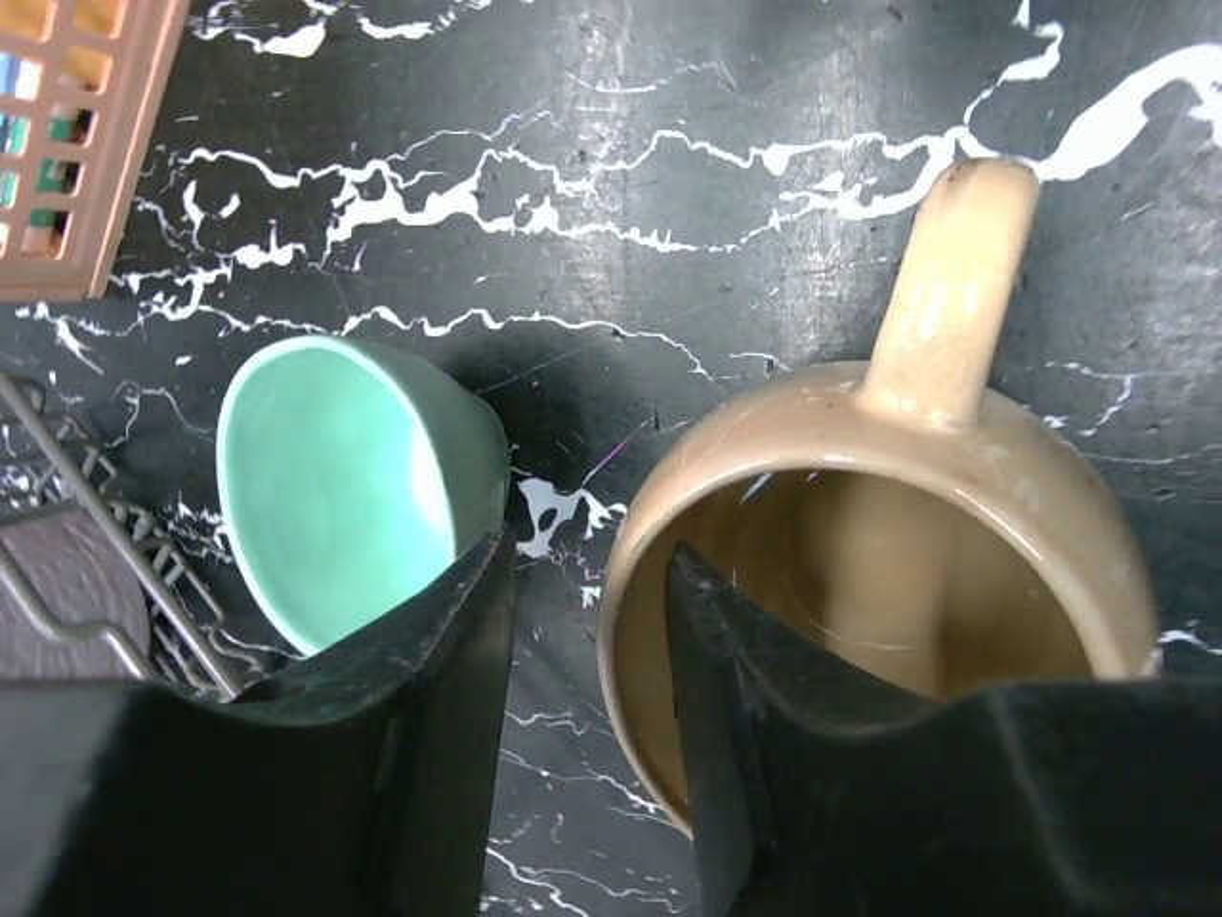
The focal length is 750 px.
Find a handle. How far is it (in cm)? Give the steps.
Position in the image: (936, 344)
Edges: (913, 422), (989, 162)
Size in pixels = √((989 - 913)² + (422 - 162)²) = 271 px
Actual size ≈ 4.1 cm
Distance from the camera = focal length · actual size / size in pixels = 750 · 4.1 / 271 = 11.3 cm
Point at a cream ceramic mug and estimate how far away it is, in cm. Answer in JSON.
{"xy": [881, 501], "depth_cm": 18.9}
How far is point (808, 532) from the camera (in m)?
0.198
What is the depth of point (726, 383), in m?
0.208
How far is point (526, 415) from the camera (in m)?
0.239
